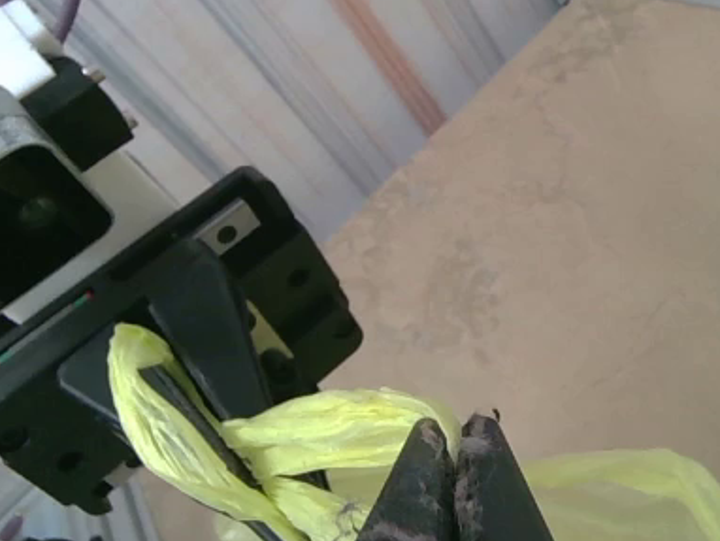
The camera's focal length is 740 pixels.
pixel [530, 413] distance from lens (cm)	53.1
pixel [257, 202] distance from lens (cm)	22.4
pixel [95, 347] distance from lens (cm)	19.6
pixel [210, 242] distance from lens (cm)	22.0
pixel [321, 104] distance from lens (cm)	81.9
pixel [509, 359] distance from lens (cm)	56.9
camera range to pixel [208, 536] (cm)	64.6
